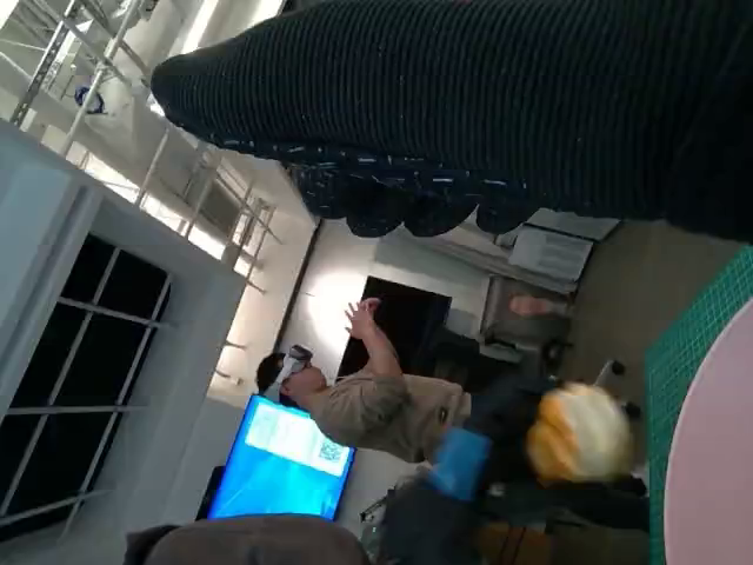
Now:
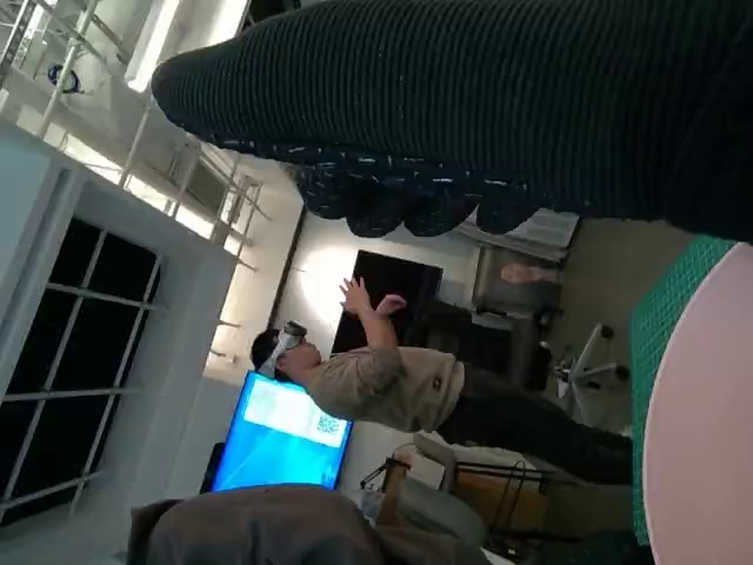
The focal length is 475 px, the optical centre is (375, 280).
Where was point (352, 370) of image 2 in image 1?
[356, 396]
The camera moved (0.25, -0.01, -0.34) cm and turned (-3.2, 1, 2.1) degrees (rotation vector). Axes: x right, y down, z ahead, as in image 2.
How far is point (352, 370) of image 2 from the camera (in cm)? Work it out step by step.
In image 1: (356, 396)
Lens distortion: small
With the camera's turn undone = (356, 396) rotated by (3.2, -1, -2.1) degrees = (352, 369)
Parallax in y = 369 - 370 = -1 px, too small to triangulate
Estimated depth ~ 145.9 cm
